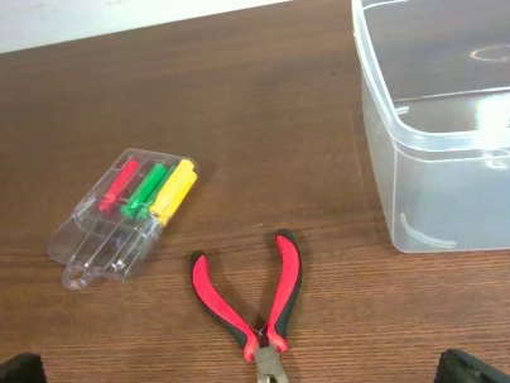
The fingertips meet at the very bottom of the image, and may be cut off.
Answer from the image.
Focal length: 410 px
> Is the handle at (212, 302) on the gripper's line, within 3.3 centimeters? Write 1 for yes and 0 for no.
0
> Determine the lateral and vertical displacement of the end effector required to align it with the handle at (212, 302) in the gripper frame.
left: 1.8 centimeters; down: 7.5 centimeters
